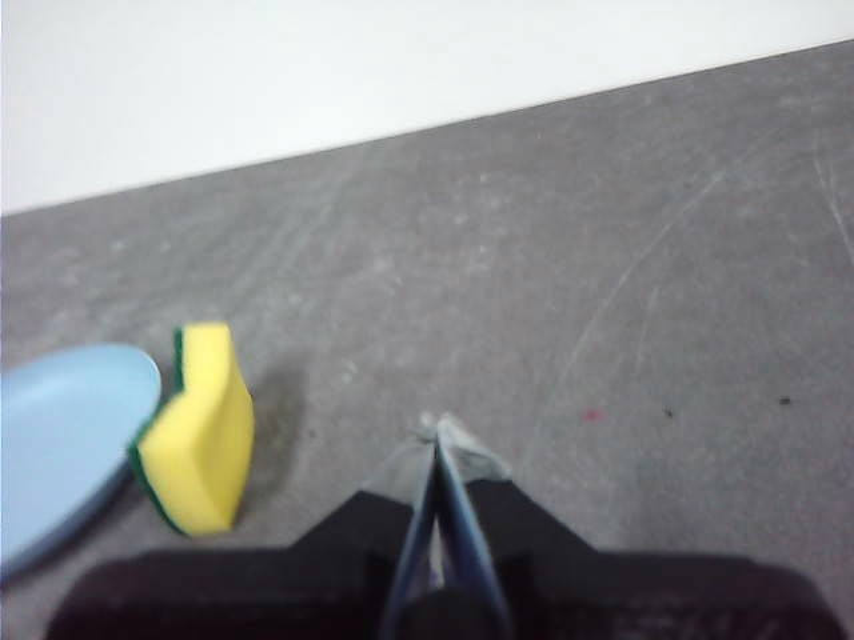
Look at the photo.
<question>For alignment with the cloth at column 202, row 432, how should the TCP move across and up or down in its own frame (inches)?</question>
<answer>4.4 inches to the left / 3.2 inches down</answer>
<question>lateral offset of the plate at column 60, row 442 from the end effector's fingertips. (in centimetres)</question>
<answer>24.4 centimetres to the left</answer>
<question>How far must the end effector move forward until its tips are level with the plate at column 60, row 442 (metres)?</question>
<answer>0.222 metres</answer>
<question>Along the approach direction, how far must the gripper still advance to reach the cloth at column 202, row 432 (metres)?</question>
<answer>0.131 metres</answer>
